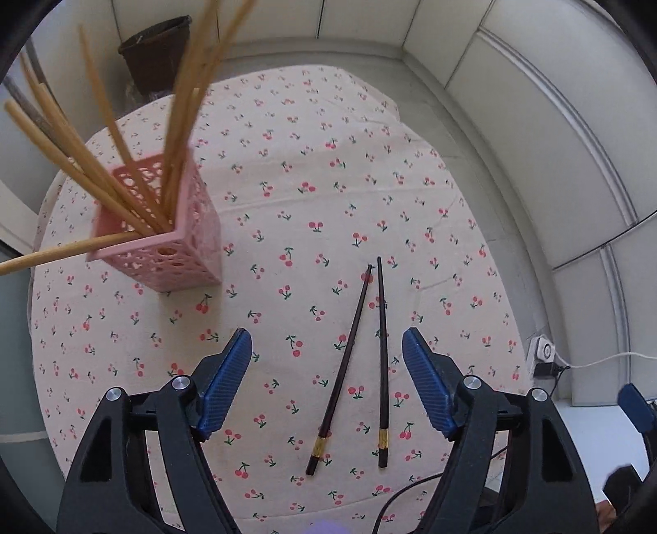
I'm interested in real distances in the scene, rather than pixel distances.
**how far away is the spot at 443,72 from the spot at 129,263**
about 1083 millimeters

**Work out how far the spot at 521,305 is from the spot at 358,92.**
about 660 millimeters

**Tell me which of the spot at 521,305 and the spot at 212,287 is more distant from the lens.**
the spot at 521,305

